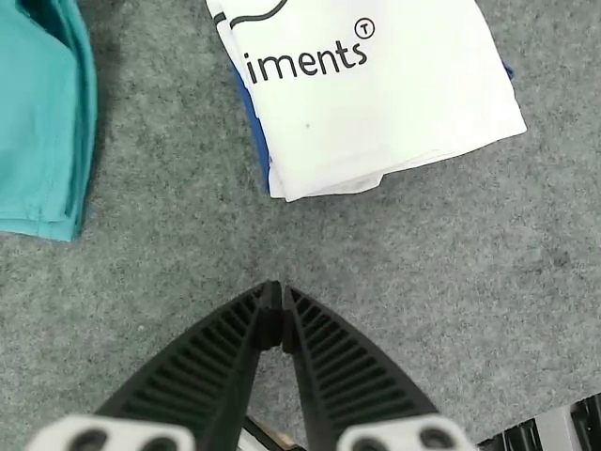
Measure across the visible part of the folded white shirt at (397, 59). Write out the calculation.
Actual span ≈ 14.7 cm
Opposite edges: (246, 108), (489, 30)
Span in the image = √((489 − 246)² + (108 − 30)²) = 255 px
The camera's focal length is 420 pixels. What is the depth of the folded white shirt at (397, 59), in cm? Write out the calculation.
Depth = focal length × actual span ÷ span in the image = 420 × 14.7 ÷ 255 = 24.2 cm
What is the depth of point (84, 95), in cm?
24.0
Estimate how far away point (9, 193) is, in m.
0.239
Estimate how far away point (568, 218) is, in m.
0.302
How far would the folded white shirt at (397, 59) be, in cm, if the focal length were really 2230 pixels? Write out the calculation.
Depth = focal length × actual span ÷ span in the image = 2230 × 14.7 ÷ 255 = 128.6 cm
